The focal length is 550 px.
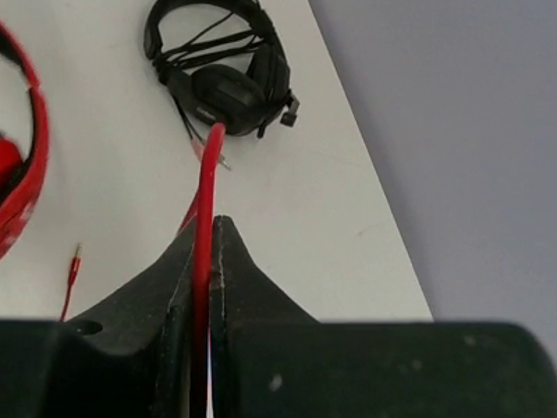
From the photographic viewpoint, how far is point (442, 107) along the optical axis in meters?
0.662

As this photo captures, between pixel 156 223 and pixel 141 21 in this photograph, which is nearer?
pixel 156 223

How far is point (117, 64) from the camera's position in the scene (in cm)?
57.2

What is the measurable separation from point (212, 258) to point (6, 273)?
41.2cm

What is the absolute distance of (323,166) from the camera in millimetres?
695

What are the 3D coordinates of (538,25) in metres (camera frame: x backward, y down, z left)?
(-0.558, -0.186, -0.262)

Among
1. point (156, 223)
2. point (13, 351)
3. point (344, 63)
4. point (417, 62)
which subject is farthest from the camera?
point (344, 63)

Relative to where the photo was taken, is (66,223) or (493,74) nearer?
(66,223)

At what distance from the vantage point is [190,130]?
59.6 centimetres

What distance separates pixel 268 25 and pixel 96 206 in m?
0.302

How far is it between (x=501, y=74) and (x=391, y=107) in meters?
0.154

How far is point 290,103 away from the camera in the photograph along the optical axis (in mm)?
607

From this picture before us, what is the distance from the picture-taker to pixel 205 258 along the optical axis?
0.109 m

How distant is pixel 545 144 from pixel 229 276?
1.851 ft

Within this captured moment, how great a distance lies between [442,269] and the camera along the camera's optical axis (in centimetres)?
70.9

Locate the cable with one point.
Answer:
(205, 188)

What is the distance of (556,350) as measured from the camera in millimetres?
618

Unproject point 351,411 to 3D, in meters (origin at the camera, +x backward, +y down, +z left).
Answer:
(-0.033, 0.012, -0.004)
